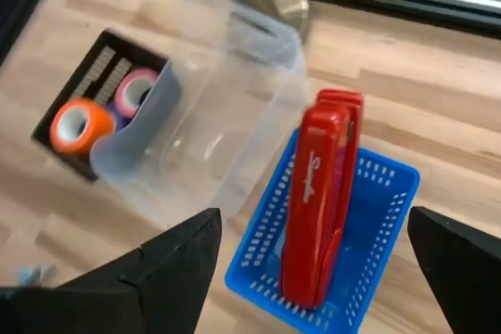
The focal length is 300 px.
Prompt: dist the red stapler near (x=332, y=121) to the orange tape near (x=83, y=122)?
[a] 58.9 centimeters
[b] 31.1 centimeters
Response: b

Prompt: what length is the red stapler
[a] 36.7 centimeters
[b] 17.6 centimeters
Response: b

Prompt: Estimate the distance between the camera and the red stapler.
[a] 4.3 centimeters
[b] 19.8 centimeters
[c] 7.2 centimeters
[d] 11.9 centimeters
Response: b

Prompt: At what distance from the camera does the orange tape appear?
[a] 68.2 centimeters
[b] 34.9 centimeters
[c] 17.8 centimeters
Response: b

